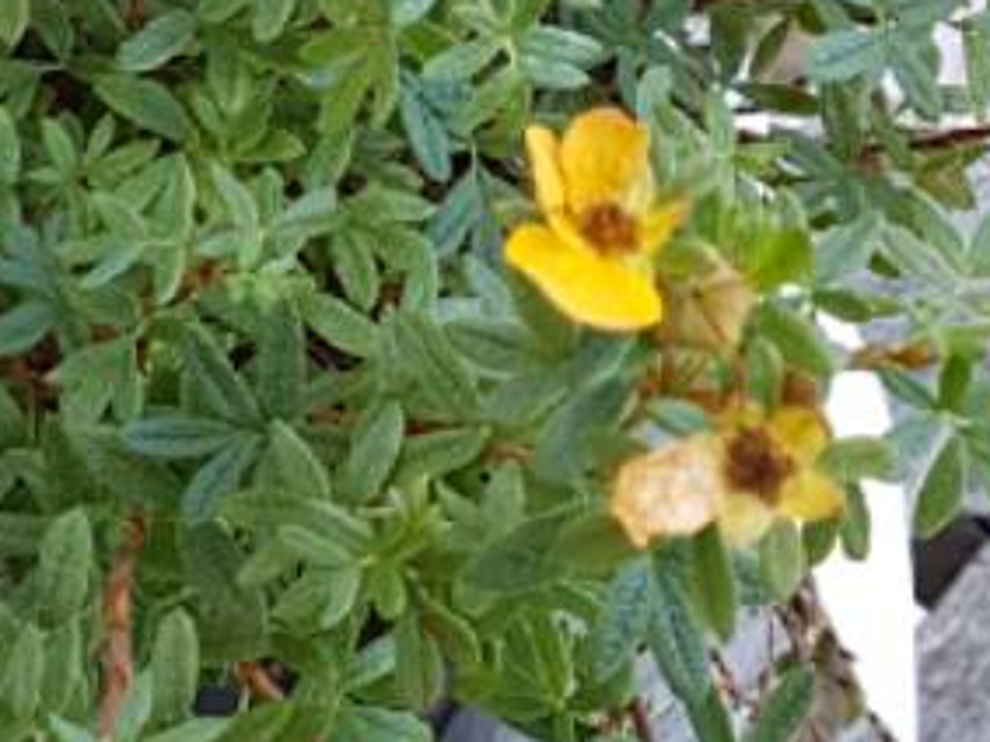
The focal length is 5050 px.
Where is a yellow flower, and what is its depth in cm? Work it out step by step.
Pixel: (729, 477)
Endpoints: (610, 505), (830, 442)
Size in the image = √((830 - 610)² + (505 - 442)²) = 229 px
True size ≈ 3.7 cm
Distance = focal length × true size / size in the image = 5050 × 3.7 / 229 = 81.6 cm
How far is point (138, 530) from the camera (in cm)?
97.8
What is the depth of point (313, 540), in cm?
91.4
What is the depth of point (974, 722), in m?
1.295
